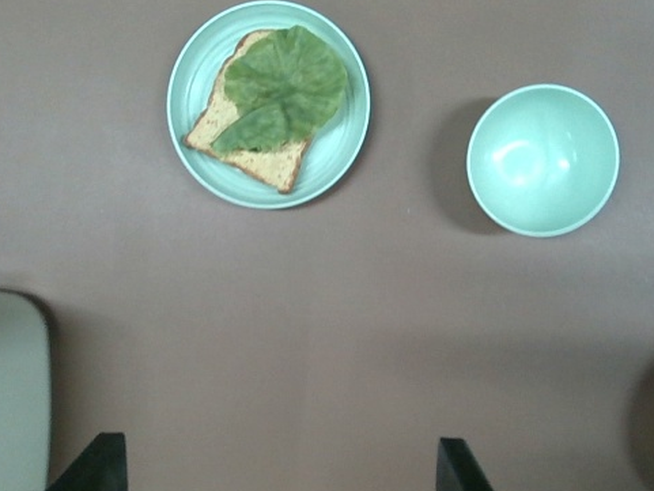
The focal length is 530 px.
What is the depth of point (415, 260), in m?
0.538
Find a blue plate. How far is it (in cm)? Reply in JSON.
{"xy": [336, 144], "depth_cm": 52.4}
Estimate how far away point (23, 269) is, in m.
0.566
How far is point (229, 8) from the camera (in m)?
0.530
